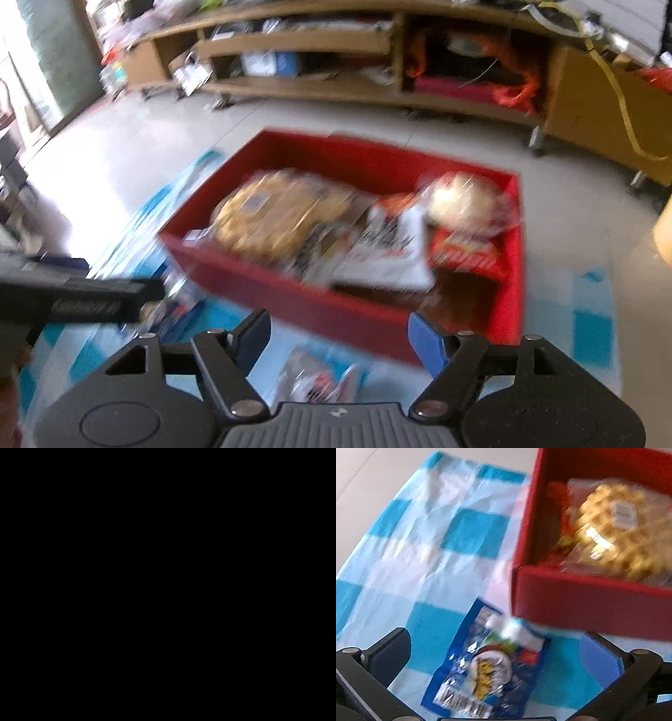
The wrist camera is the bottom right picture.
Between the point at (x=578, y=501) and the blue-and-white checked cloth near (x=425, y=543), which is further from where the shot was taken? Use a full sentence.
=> For the blue-and-white checked cloth near (x=425, y=543) versus the point at (x=578, y=501), the deeper object is the blue-and-white checked cloth near (x=425, y=543).
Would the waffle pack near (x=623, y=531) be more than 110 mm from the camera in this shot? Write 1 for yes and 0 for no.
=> 1
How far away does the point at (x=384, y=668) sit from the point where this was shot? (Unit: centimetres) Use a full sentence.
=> The point at (x=384, y=668) appears at a camera distance of 11.2 cm.
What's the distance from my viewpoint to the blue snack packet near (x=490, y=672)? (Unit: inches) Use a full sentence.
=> In this image, the depth of the blue snack packet near (x=490, y=672) is roughly 8.0 in.
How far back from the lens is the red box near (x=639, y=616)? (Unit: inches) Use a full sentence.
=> The z-distance from the camera to the red box near (x=639, y=616) is 7.7 in.
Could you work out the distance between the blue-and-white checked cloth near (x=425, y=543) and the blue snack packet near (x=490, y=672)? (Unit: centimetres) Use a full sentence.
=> The vector from the blue-and-white checked cloth near (x=425, y=543) to the blue snack packet near (x=490, y=672) has a length of 14.1 cm.
